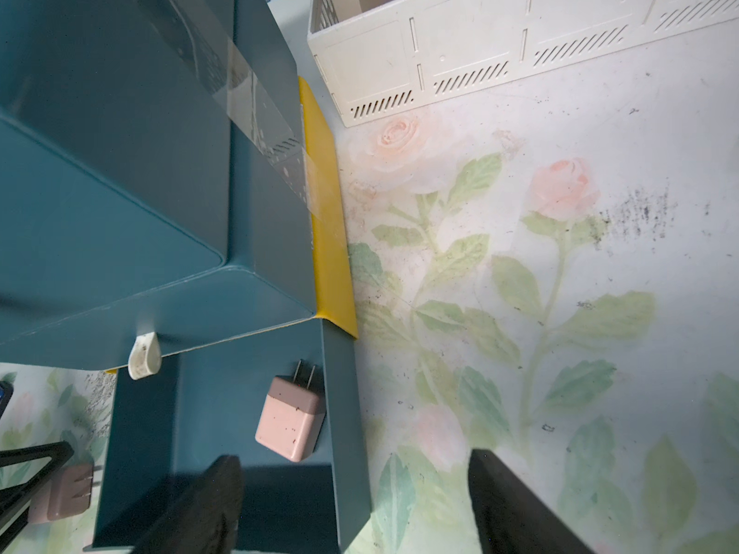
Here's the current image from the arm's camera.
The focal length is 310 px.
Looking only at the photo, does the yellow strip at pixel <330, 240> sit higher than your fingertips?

yes

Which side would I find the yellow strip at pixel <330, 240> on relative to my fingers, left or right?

left

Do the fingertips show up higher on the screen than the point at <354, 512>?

yes

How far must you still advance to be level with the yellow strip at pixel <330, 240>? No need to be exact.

6 inches

